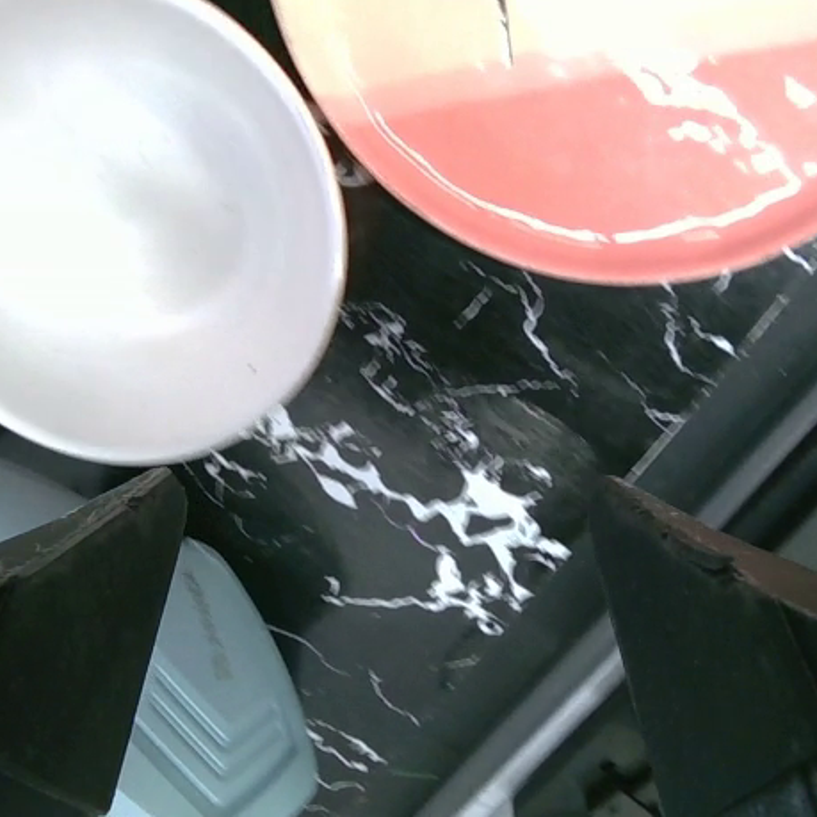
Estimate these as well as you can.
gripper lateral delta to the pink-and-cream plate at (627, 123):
7 cm to the right
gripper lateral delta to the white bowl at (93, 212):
9 cm to the left
